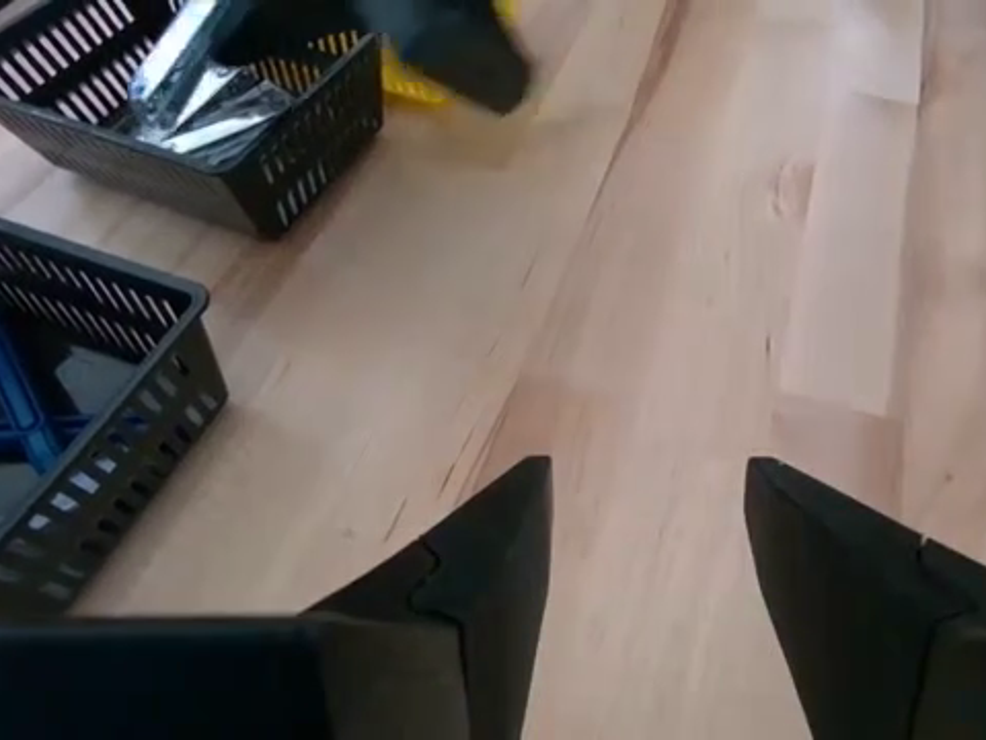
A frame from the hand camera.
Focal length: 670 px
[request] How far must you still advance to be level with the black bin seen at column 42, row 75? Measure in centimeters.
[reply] 22.8 centimetres
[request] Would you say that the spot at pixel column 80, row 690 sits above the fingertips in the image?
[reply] No
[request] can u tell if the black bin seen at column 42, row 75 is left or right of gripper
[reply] Left
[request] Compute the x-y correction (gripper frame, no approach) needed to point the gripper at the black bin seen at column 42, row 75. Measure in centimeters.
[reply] Left by 26.0 centimetres, then up by 8.2 centimetres
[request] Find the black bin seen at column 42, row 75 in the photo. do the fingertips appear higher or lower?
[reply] Lower
